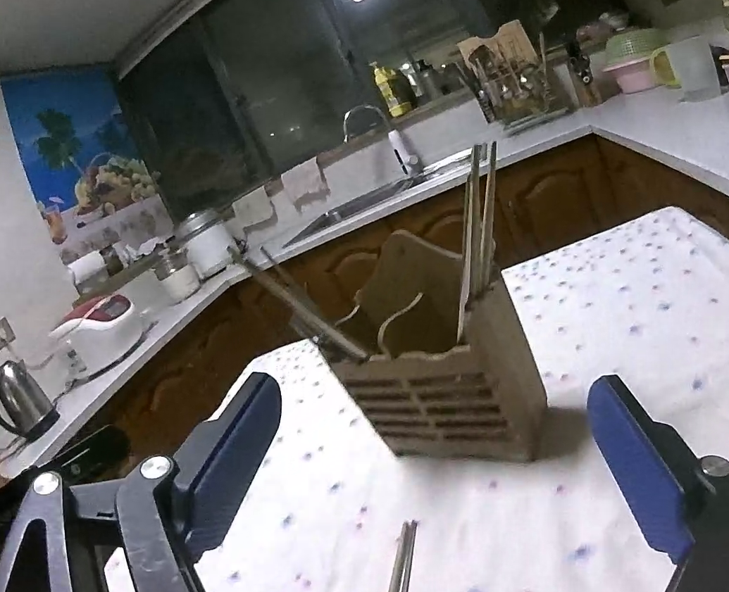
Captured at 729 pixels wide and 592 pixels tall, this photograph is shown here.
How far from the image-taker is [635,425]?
81 millimetres

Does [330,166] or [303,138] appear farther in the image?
[303,138]

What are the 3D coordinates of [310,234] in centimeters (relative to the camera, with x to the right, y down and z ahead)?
(-20.6, -22.9, 163.4)

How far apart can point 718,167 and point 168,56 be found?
261.5 centimetres

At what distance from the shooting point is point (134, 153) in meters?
2.20

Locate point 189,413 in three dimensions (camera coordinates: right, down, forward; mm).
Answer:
(-577, 385, 1299)

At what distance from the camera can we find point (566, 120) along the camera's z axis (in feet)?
4.32

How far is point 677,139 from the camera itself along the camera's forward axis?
588 millimetres

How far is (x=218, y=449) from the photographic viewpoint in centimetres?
8.9

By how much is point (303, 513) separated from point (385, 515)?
0.299 feet

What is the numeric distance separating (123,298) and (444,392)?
53.22 inches

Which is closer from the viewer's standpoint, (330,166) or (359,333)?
(359,333)

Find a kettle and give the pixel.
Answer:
(17, 399)

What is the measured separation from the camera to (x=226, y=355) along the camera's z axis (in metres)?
1.54

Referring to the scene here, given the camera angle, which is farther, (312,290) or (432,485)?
(312,290)

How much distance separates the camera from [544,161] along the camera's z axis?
3.835 feet

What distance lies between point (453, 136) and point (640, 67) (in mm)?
817

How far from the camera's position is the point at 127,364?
117.5 centimetres
